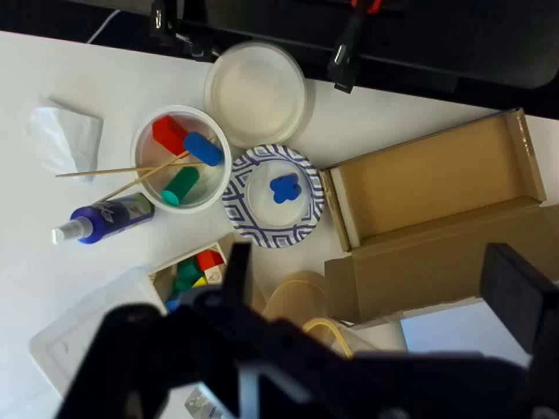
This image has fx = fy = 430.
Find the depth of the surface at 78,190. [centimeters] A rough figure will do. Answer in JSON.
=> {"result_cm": 71}
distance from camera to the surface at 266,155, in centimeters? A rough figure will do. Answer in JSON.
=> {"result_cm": 59}
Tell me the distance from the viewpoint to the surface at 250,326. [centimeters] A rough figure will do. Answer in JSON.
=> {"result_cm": 10}
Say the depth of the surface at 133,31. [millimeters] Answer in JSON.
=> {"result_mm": 1333}
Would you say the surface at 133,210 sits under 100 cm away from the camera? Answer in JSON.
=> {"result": true}
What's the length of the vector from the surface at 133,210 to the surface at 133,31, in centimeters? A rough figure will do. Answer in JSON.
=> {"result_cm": 93}
